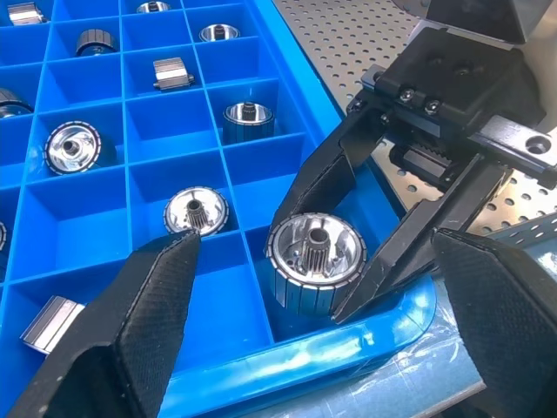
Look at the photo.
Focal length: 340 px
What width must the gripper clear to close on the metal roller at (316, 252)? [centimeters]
3.7
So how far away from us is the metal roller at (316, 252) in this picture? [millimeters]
130
